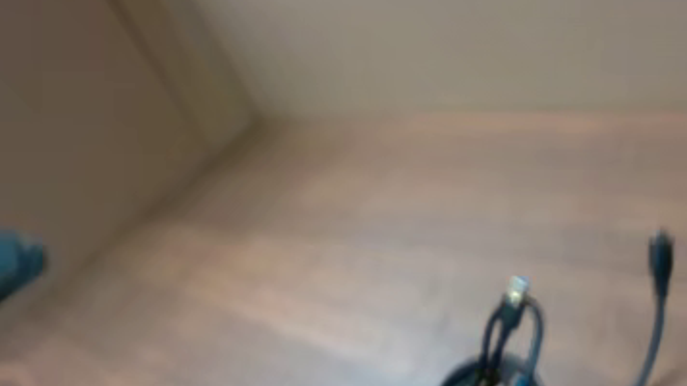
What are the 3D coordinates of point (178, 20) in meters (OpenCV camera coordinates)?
(-0.267, -0.282, 1.069)

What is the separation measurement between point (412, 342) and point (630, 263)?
7.43 inches

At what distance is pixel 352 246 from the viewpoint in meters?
0.681

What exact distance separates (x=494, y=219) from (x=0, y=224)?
689 mm

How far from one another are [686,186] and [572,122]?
18.5cm

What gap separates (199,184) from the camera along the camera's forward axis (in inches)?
40.73

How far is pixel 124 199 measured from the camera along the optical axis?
1017mm

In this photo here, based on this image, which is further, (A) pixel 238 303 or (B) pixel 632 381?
(A) pixel 238 303

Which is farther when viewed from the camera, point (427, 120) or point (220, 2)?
point (220, 2)

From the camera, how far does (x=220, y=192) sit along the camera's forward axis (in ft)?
3.161

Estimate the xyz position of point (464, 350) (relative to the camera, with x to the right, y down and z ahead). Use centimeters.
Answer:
(9.6, 12.5, 48.6)

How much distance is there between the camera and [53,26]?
950 millimetres

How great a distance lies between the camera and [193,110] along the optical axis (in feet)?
3.569

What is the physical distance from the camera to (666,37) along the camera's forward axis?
0.575 metres

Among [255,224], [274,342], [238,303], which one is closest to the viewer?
[274,342]

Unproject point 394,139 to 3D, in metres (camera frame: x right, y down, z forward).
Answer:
(0.070, -0.070, 0.844)

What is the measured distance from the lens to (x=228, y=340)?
64.3 cm

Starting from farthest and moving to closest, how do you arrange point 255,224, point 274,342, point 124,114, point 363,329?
point 124,114 → point 255,224 → point 274,342 → point 363,329

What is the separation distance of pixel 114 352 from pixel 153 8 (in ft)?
1.879

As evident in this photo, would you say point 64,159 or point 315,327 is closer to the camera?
point 315,327

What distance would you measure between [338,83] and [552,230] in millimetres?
500

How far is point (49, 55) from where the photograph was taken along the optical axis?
949mm

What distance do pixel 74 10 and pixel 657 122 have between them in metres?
0.819
